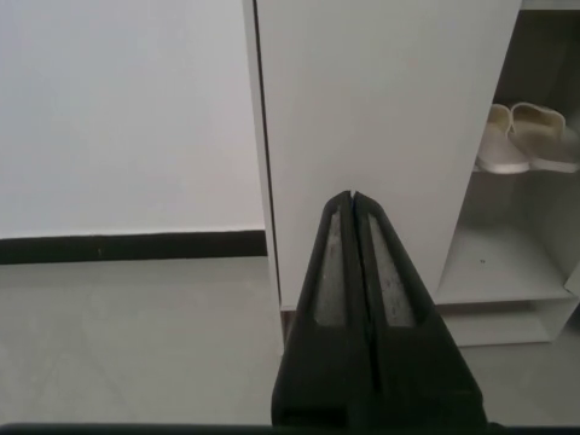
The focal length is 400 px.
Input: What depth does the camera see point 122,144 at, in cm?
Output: 69.1 cm
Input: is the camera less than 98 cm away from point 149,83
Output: Yes
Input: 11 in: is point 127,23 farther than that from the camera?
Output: Yes
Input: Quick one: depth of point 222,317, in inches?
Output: 28.8 in
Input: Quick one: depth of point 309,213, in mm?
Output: 449 mm
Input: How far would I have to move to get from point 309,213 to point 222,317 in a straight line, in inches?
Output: 14.5 in
